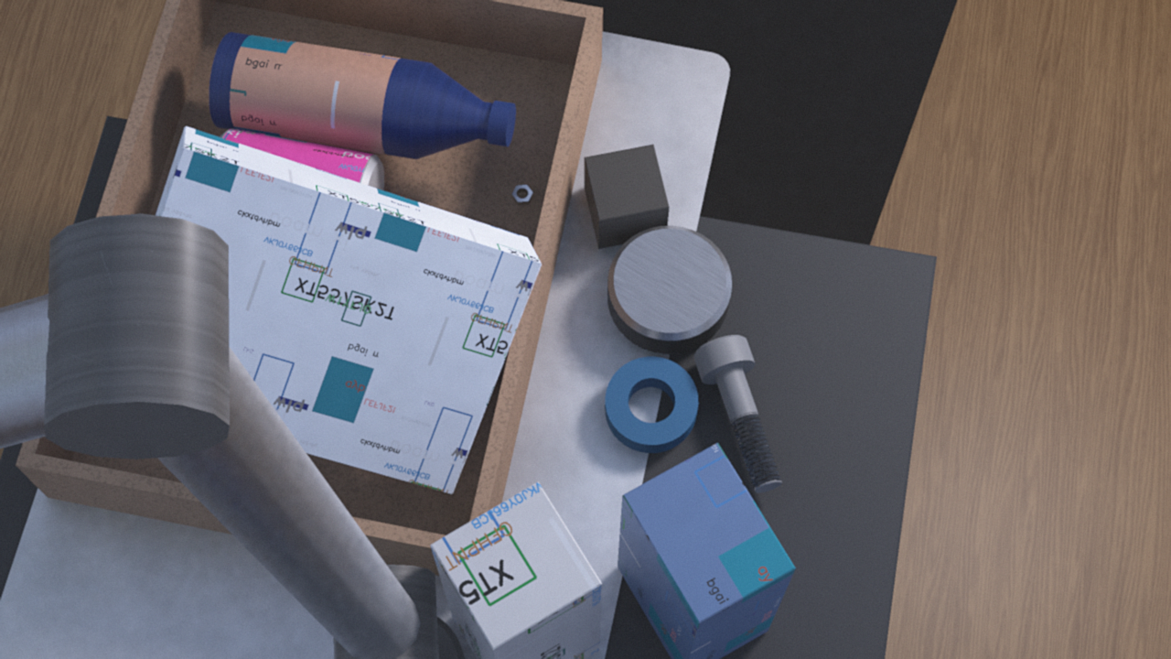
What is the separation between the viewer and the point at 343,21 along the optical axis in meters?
1.379

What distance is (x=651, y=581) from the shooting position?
1.135 meters

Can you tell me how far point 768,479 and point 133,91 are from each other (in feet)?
4.662

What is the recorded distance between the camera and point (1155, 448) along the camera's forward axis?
2.232 metres

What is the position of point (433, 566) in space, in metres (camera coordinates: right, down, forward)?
(-0.099, 0.153, 1.214)

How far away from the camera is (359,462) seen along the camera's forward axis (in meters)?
1.171

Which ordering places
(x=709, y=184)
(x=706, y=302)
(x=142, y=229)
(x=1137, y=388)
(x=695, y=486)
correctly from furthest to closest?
(x=1137, y=388), (x=709, y=184), (x=706, y=302), (x=695, y=486), (x=142, y=229)

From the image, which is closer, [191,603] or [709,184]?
[191,603]

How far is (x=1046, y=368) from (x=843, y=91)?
65.1 centimetres

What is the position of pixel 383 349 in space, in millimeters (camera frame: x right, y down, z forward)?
(-124, 12, 1149)

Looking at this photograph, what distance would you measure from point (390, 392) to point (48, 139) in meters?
1.371

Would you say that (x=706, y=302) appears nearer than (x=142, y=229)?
No

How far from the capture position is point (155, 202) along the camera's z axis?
1331mm

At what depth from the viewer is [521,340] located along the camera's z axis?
3.994ft

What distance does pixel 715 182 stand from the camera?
2000 mm

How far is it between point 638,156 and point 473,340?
0.702ft

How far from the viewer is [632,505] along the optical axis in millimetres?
1076
